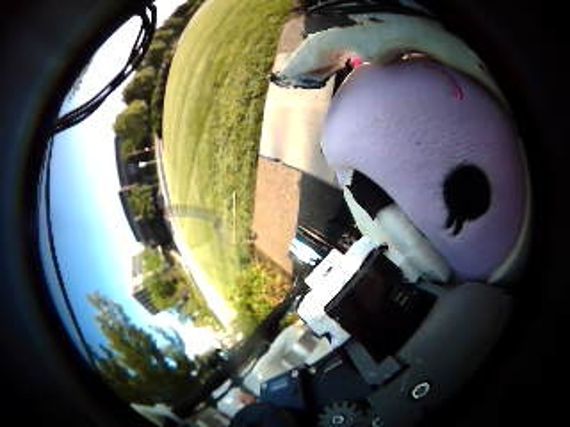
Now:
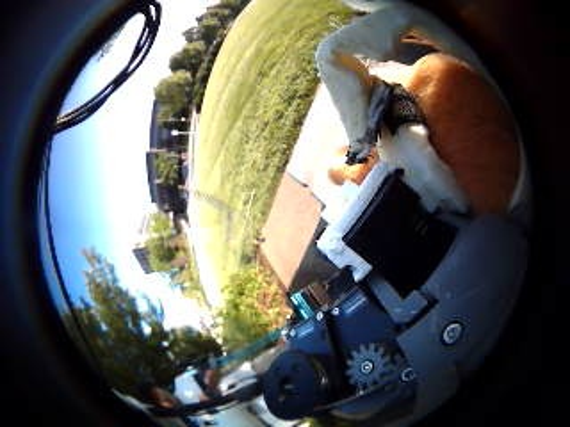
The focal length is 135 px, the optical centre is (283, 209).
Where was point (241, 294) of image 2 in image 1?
[250, 294]
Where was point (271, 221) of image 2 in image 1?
[258, 213]
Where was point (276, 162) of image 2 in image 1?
[249, 159]
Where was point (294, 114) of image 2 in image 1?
[254, 113]
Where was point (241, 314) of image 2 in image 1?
[255, 312]
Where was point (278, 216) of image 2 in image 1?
[263, 207]
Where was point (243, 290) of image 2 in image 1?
[250, 290]
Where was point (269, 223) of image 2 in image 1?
[257, 216]
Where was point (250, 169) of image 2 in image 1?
[226, 175]
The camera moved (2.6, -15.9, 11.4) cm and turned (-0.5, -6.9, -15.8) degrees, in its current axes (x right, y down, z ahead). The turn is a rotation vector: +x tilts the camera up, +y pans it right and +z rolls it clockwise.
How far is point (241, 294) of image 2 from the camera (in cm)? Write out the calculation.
Same point in image 1: (250, 294)
Lens distortion: too large to triangulate
Depth by eye ~ 171.8 cm
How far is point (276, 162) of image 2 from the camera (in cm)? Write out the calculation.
Same point in image 1: (249, 159)
Lens distortion: small
Corrected for the turn = (249, 159) rotated by (0.5, 6.9, 15.8) degrees = (280, 153)
Parallax in y = 153 - 162 = -9 px, too small to triangulate
Depth by eye ~ 152.8 cm
